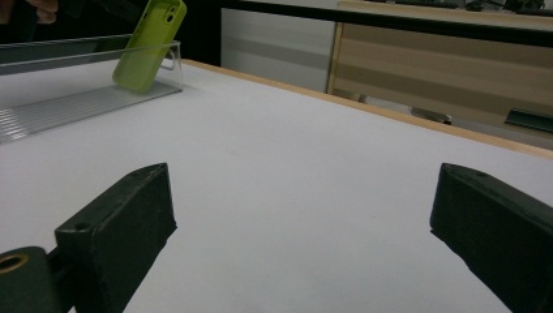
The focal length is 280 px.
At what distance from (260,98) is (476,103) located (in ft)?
3.918

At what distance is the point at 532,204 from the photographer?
68 mm

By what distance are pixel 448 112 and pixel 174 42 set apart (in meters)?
1.299

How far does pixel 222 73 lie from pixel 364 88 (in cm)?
107.8

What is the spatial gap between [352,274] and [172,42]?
39.1 cm

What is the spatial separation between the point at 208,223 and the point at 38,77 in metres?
0.259

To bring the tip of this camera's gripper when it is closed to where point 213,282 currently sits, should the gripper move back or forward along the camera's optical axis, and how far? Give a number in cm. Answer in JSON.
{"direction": "forward", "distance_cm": 5.6}

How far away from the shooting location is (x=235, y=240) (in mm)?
197

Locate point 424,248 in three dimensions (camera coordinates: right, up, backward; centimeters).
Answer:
(10.5, -6.5, -19.9)

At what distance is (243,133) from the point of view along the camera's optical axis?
0.337 meters

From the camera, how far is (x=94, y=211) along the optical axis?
0.061 metres

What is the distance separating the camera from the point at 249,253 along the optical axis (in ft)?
0.616

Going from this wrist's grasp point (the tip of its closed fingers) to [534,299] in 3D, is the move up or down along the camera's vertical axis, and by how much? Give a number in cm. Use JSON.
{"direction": "down", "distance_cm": 2.6}

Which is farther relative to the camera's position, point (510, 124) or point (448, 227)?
point (510, 124)

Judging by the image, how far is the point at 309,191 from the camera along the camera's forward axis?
0.815 ft

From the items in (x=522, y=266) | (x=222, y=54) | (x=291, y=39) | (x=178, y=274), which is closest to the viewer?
(x=522, y=266)

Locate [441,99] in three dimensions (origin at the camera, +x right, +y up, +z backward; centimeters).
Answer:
(76.0, 25.9, -129.4)

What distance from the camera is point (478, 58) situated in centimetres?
114.7

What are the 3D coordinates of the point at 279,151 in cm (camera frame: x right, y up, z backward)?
(0.4, 0.5, -30.5)

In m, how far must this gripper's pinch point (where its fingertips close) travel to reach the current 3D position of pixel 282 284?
0.091

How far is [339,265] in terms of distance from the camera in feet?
0.602

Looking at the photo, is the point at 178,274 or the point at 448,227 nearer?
the point at 448,227

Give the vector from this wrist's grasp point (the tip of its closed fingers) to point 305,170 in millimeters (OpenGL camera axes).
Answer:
(20, -7, -164)

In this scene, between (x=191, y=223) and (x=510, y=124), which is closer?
(x=191, y=223)

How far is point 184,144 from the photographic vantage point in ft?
1.013

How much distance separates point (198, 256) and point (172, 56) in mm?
325

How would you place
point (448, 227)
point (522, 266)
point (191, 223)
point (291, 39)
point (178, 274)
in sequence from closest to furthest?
point (522, 266)
point (448, 227)
point (178, 274)
point (191, 223)
point (291, 39)
